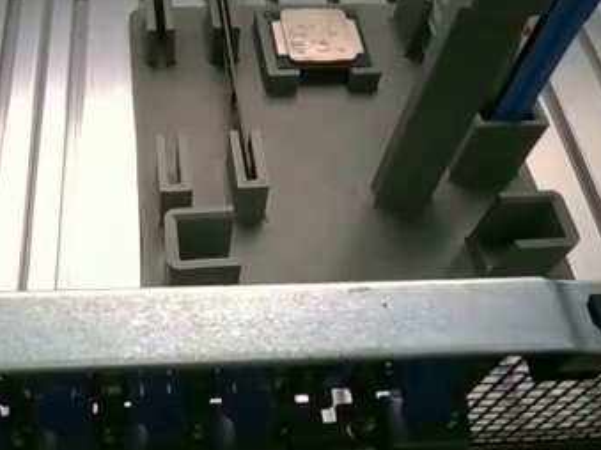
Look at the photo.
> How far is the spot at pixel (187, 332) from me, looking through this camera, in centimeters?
Roughly 12.7 centimeters.
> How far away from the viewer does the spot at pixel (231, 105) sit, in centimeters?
Close to 38.6 centimeters.
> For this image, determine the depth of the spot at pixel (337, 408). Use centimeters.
Roughly 16.8 centimeters from the viewpoint.
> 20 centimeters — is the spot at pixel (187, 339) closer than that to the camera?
yes
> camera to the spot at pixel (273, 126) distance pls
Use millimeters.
384 millimeters.
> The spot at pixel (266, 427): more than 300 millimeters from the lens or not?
no
